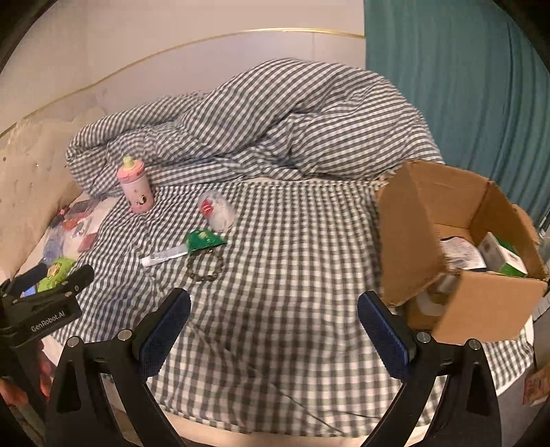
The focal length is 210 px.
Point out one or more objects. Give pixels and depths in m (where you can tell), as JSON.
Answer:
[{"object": "checked bed", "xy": [292, 275], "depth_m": 0.347}, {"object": "cardboard box", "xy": [481, 309]}, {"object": "green packet", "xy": [202, 240], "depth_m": 0.388}]

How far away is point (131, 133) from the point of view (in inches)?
20.68

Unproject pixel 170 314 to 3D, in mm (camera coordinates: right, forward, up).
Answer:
(-47, 82, -37)

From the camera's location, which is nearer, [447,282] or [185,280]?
[447,282]

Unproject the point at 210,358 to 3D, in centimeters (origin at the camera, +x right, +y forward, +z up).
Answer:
(-8.6, 23.6, -16.9)

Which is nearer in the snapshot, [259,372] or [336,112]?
[259,372]

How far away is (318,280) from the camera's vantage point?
0.337m

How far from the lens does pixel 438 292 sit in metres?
0.185

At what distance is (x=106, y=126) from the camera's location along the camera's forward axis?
0.466m

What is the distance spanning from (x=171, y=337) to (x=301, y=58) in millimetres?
1428

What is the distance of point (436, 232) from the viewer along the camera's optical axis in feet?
0.641

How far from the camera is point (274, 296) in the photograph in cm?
32.1

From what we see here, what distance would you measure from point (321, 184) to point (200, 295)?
0.401 meters

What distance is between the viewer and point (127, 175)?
43.6 cm

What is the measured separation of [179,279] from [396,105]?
27.71 inches

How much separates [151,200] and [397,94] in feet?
2.709

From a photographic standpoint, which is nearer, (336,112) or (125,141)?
(336,112)

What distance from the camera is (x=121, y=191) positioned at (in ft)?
1.922
